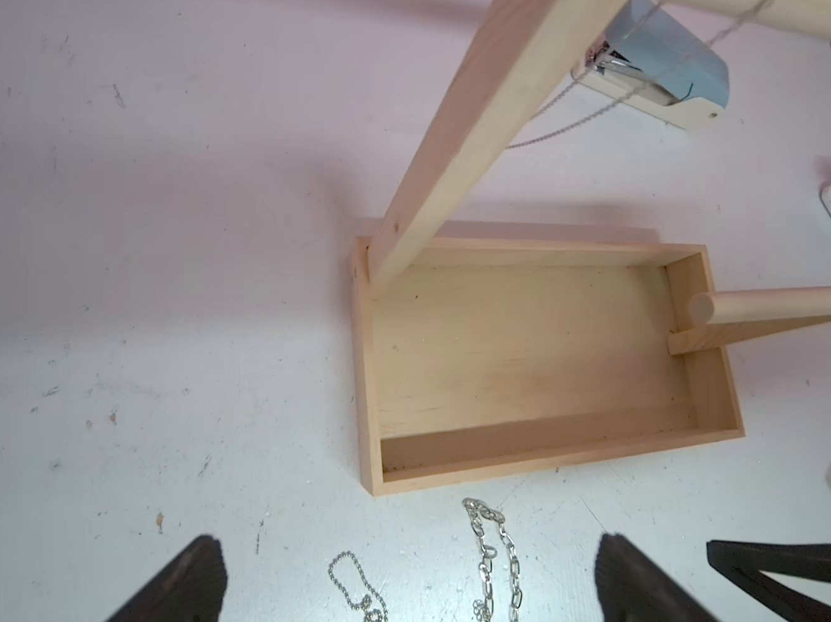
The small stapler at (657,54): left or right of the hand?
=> Right.
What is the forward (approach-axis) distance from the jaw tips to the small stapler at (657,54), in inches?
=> About 14.2 in.
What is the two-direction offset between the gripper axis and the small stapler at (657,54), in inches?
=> 8.6 in to the right and 4.7 in up.
